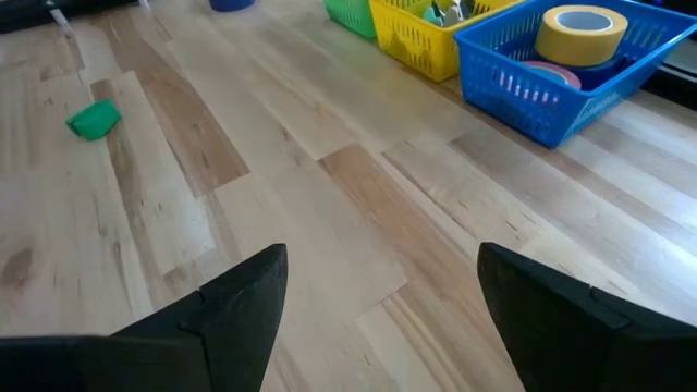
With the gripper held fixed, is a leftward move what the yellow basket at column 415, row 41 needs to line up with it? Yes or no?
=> Yes.
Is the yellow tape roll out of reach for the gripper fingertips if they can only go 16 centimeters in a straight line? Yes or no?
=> Yes.
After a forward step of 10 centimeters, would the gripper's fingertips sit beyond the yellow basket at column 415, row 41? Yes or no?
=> No.
